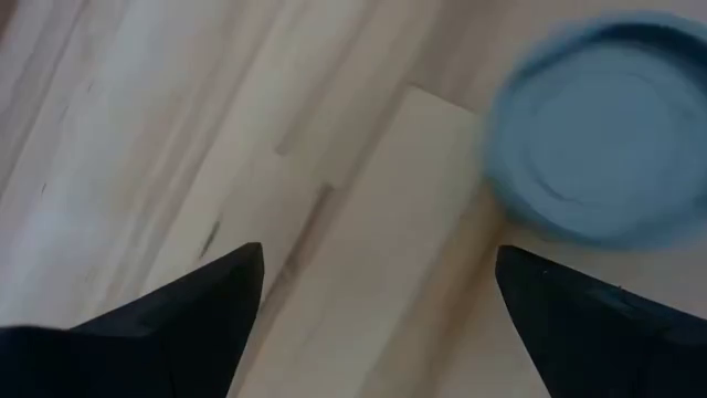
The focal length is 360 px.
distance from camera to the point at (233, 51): 167 mm
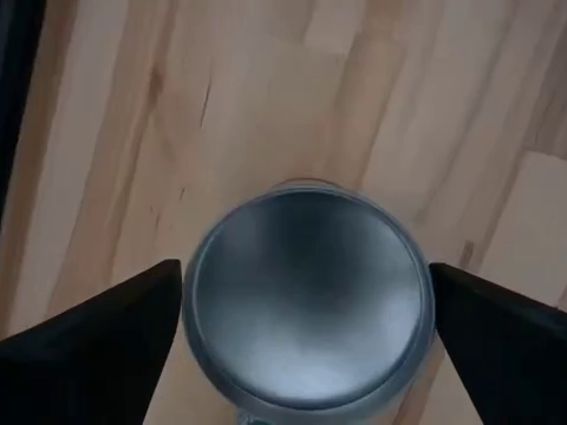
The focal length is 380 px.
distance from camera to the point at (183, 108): 193 mm
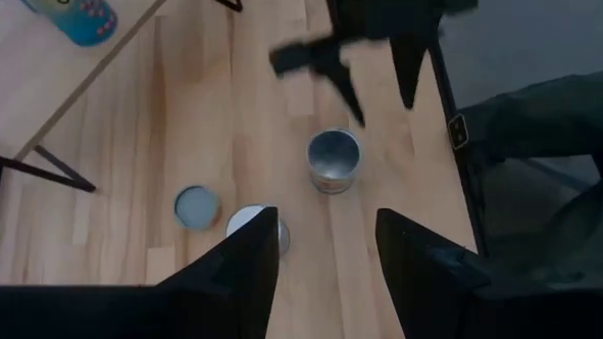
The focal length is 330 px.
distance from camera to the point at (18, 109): 398 mm
